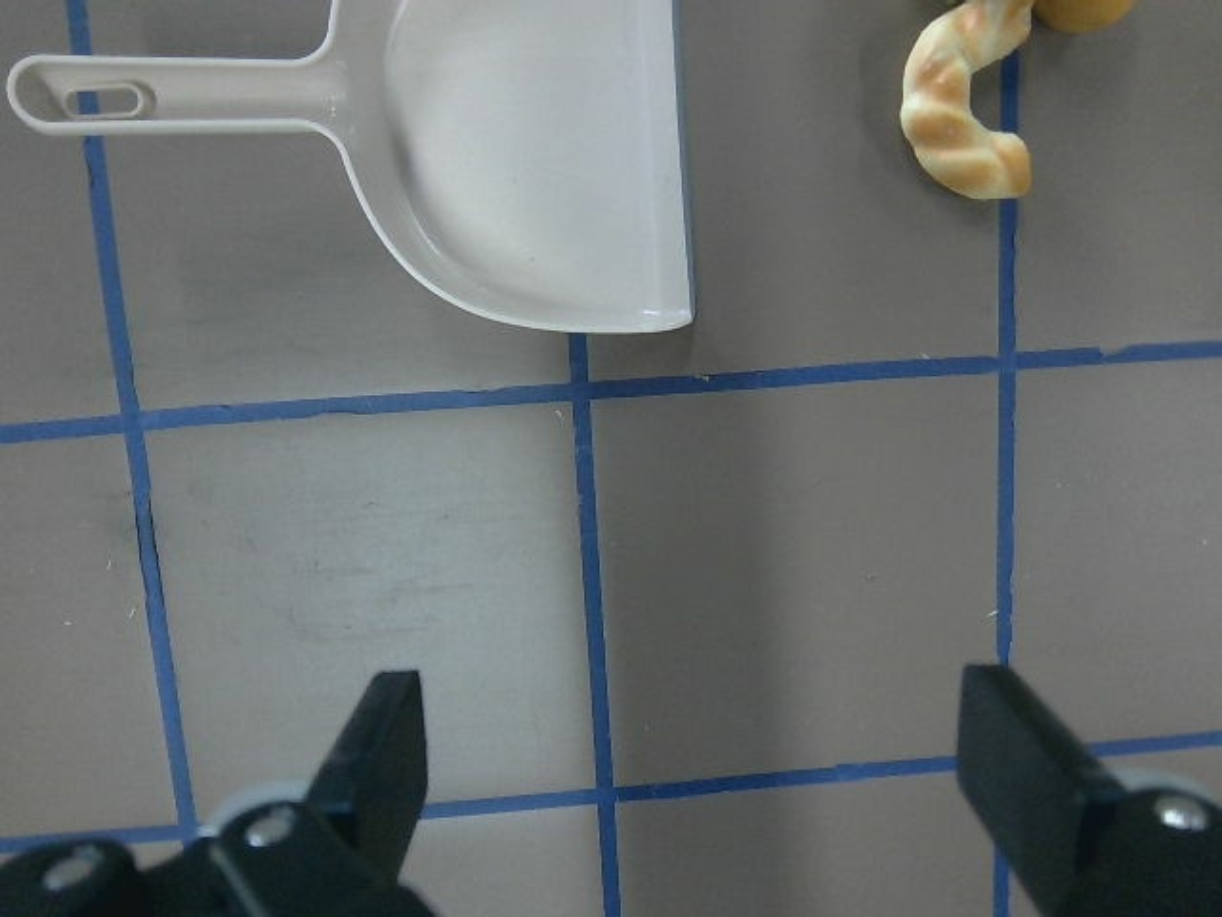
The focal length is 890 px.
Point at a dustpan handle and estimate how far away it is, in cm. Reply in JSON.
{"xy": [65, 94], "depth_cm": 37.7}
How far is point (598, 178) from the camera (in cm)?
46.9
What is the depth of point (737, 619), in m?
0.514
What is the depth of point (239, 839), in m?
0.094
